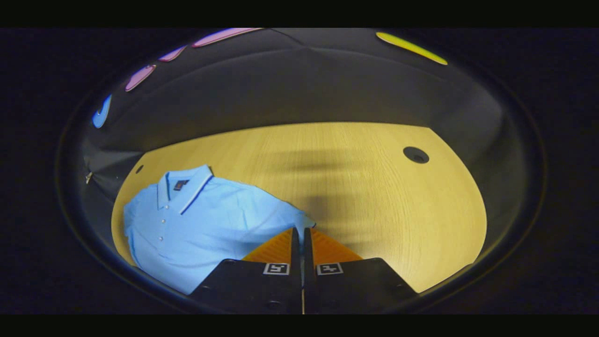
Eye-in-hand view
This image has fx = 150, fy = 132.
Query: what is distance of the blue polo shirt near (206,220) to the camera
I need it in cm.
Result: around 18.2 centimetres
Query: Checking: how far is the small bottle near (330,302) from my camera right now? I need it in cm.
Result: not in frame
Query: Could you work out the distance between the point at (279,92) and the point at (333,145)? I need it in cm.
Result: around 16.8 centimetres
